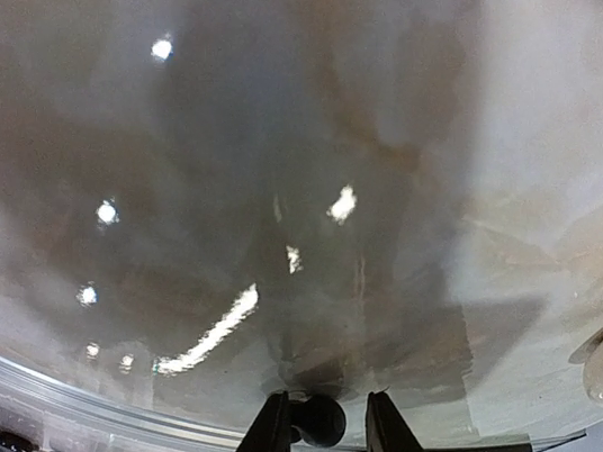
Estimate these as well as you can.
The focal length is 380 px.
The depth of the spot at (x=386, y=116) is 4.0 centimeters.
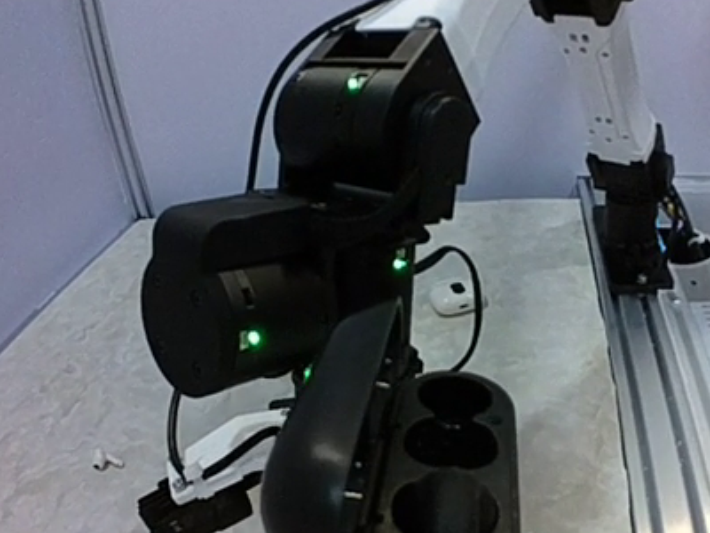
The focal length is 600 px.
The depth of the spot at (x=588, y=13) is 39.6 centimeters.
